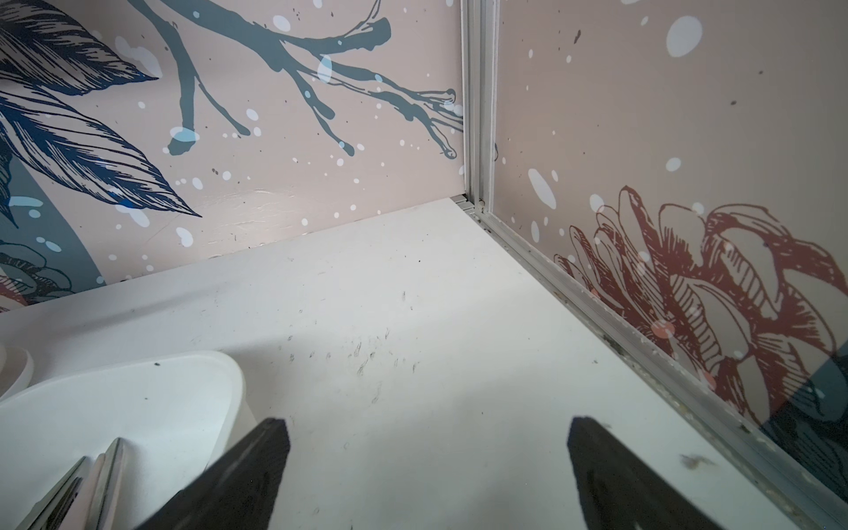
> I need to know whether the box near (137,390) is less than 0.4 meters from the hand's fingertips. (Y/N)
Y.
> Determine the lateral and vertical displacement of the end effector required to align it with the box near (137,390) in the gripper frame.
Left by 0.209 meters; down by 0.086 meters.
